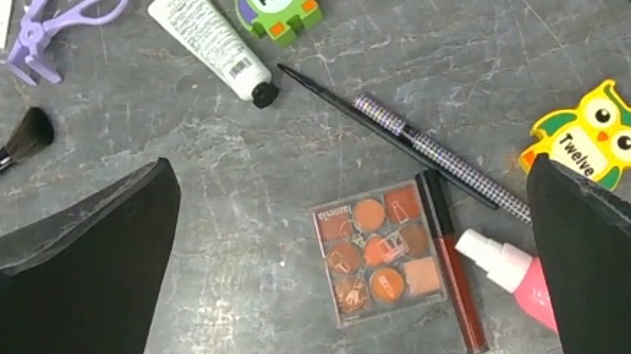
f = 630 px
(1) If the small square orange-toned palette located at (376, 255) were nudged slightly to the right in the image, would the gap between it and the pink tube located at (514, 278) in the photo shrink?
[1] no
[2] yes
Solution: 2
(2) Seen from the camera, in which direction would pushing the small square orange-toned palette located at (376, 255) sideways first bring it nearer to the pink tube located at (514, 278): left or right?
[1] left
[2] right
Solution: 2
